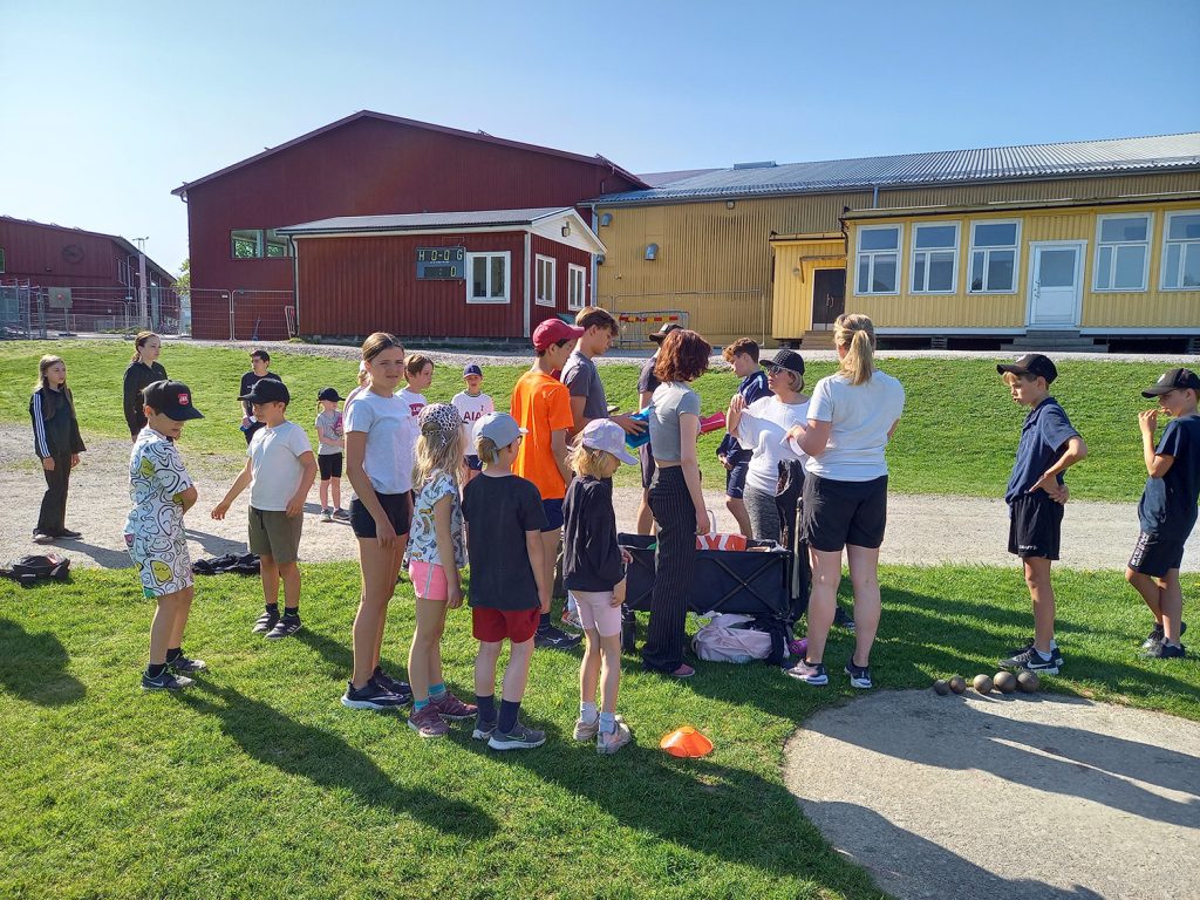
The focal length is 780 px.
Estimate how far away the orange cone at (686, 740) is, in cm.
394.7
